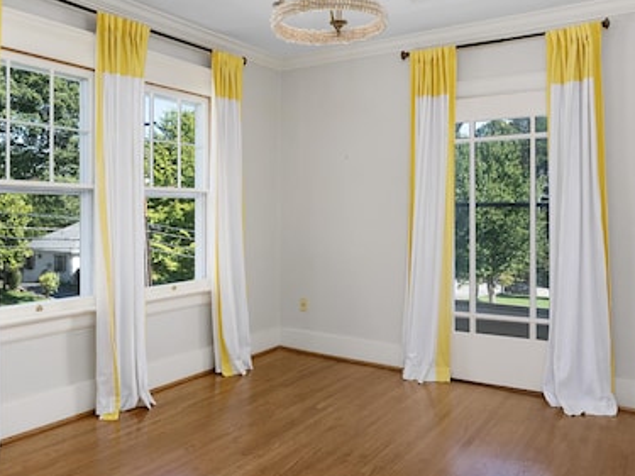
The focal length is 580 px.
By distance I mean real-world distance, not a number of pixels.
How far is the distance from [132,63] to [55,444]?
254 centimetres

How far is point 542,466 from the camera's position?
11.0 ft

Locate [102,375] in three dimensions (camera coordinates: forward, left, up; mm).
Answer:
(3785, 1453, -924)

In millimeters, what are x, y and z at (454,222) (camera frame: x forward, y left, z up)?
(4888, -1109, 132)

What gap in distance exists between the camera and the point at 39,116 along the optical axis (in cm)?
350

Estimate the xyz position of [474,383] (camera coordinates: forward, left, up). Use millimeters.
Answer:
(4855, -1244, -1165)

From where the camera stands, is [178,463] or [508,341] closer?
[178,463]

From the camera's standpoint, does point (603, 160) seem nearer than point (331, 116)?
Yes

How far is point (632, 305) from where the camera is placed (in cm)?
432

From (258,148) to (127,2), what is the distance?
1.92 meters

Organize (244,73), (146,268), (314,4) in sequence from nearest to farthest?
(314,4), (146,268), (244,73)

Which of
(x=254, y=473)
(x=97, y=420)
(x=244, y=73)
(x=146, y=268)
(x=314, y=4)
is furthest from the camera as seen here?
(x=244, y=73)

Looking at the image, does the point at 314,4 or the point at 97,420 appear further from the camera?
the point at 97,420

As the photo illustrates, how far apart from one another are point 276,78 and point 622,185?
315 cm

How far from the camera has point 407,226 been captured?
5.10 m

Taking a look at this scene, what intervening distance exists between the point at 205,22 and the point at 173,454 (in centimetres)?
323

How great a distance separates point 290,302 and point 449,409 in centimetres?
206

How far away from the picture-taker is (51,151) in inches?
140

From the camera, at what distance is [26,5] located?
11.0 ft

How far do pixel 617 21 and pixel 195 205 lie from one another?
345 cm

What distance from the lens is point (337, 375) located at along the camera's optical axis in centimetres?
499

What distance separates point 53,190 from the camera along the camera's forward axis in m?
3.58

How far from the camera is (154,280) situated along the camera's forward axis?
4486 millimetres
